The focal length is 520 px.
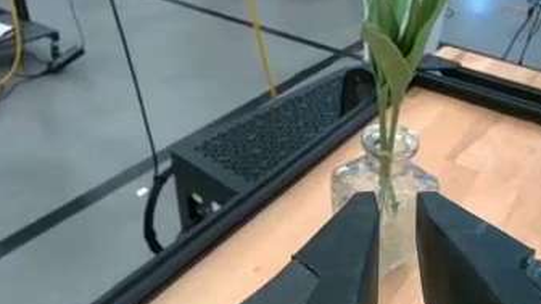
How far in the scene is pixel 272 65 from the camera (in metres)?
3.099

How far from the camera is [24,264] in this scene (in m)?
1.692

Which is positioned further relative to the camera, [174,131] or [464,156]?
[174,131]

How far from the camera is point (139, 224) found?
72.26 inches

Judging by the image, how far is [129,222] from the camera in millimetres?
1846

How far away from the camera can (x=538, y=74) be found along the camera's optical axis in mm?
789

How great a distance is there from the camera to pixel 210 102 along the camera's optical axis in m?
2.668

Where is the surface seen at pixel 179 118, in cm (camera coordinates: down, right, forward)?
(-16.0, -41.4, 252.5)

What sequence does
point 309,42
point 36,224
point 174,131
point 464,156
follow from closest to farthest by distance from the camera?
point 464,156 < point 36,224 < point 174,131 < point 309,42

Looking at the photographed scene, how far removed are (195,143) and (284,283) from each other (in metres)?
1.110

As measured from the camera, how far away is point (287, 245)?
486 millimetres

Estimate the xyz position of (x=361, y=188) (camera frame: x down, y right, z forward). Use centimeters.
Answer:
(2.9, 7.2, 40.6)

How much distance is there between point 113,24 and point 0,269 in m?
2.121

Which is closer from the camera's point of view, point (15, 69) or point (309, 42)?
point (15, 69)

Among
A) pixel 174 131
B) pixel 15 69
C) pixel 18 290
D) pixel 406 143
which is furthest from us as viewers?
pixel 15 69

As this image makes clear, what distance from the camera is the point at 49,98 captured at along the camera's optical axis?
102.37 inches

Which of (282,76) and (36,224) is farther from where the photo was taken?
(282,76)

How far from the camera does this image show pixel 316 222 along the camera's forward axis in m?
0.511

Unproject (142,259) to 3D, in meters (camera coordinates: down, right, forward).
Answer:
(0.330, -0.384, 1.689)

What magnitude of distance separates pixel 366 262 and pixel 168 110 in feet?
8.422

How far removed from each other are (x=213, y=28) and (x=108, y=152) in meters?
1.550

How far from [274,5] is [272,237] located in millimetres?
3725

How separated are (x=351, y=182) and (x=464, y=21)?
3513 millimetres
